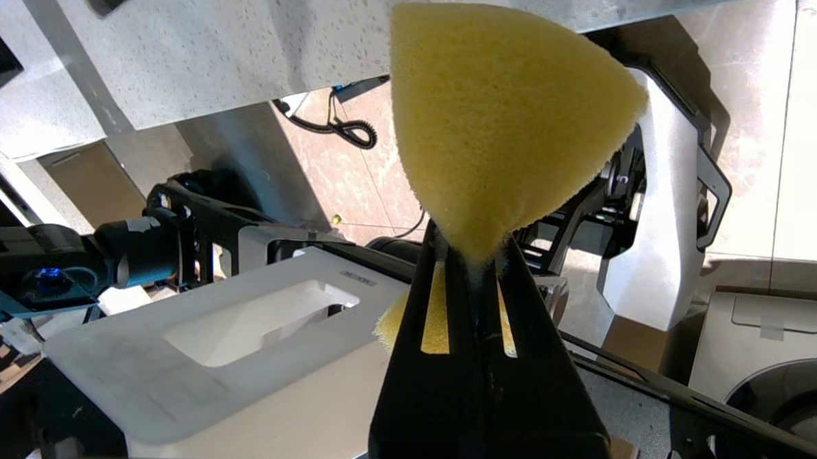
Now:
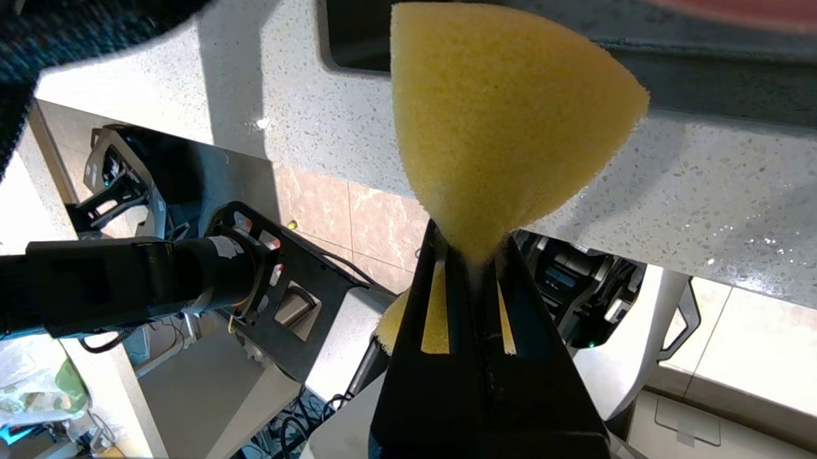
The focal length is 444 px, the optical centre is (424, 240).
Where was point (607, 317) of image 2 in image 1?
[632, 216]
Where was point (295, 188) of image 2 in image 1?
[327, 184]
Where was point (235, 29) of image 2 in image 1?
[48, 16]
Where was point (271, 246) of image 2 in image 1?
[187, 216]
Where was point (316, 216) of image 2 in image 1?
[352, 205]
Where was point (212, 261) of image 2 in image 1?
[123, 237]
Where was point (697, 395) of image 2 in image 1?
[785, 282]
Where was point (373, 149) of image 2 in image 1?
[163, 78]
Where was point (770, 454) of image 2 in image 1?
out of view
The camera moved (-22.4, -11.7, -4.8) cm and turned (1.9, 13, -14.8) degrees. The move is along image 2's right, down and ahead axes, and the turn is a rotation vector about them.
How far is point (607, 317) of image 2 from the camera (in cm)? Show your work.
Match in image 1: (632, 216)
Lens distortion: small
Without the rotation = (632, 216) rotated by (-1.9, -13, 14.8) degrees = (518, 269)
Parallax in x = 518 − 607 = -89 px
Pixels from centre = 518 − 424 = 94 px
Depth = (focal length × move right − pixels from centre × move ahead) / parallax = (444 × (-22.4) − 94 × (-4.8)) / (-89) = (-9945.6 − (-451.2)) / (-89) = -9494.4 / (-89) = 106.7 cm
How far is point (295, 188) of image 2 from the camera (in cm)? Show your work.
Match in image 1: (327, 184)
Lens distortion: small
Without the rotation = (327, 184) rotated by (-1.9, -13, 14.8) degrees = (233, 157)
Parallax in x = 233 − 295 = -62 px
Pixels from centre = 233 − 424 = -191 px
Depth = (focal length × move right − pixels from centre × move ahead) / parallax = (444 × (-22.4) − (-191) × (-4.8)) / (-62) = (-9945.6 − 916.8) / (-62) = -10862.4 / (-62) = 175.2 cm
